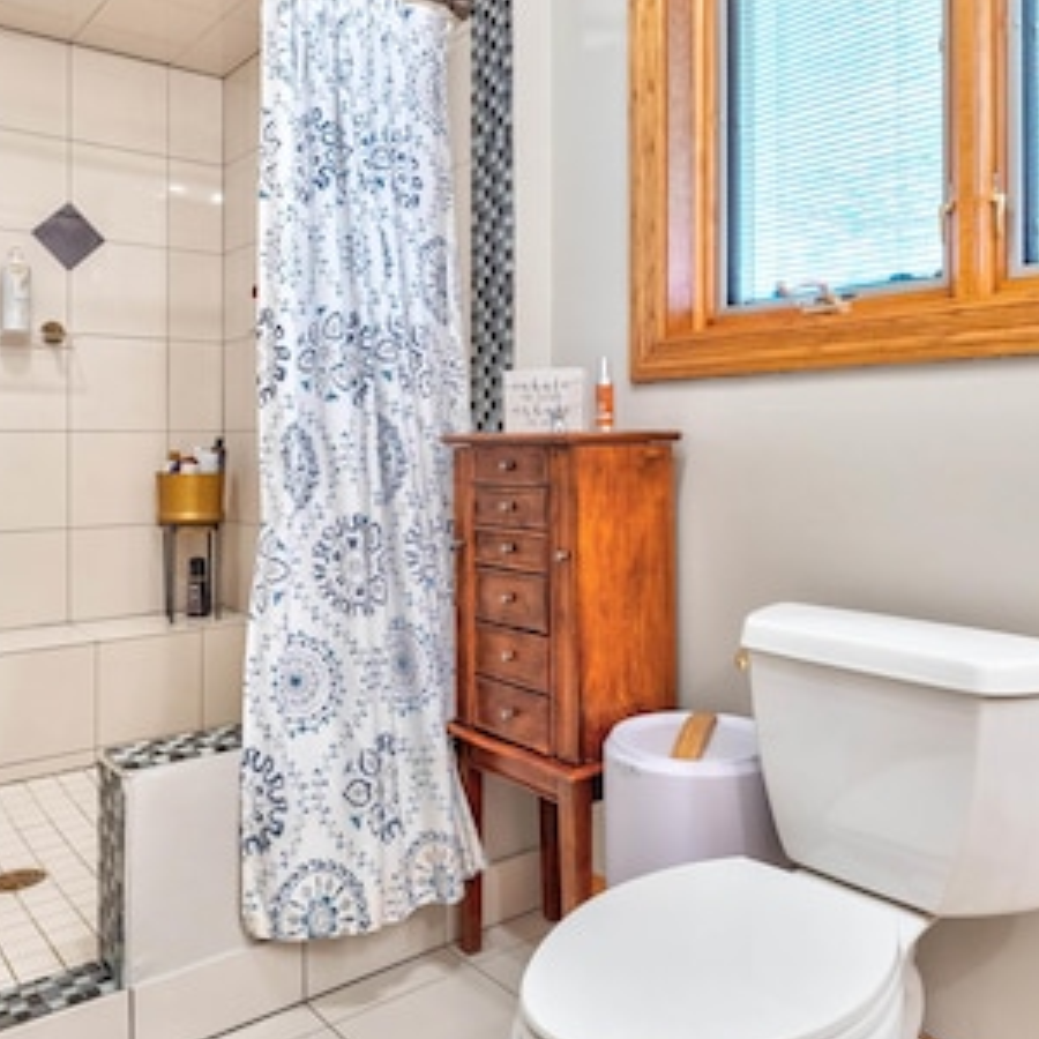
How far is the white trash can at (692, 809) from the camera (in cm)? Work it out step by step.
Opposite edges: (601, 801), (768, 801)
Physical size ≈ 26.8 cm
Size in pixels = 768 − 601 = 167 px
Focal length ≈ 1020 px
Depth = focal length × physical size ÷ size in pixels = 1020 × 26.8 ÷ 167 = 163.7 cm
